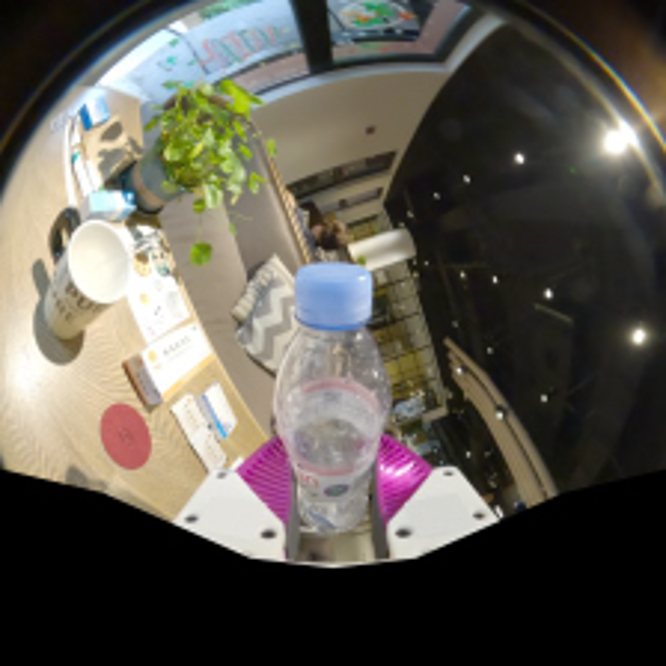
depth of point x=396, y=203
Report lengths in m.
5.275
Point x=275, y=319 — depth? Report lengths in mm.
1158
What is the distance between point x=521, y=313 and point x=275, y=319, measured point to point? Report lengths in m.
3.191
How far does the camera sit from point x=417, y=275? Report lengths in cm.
575.9
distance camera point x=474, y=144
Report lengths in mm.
2079
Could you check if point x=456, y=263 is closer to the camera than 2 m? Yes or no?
no
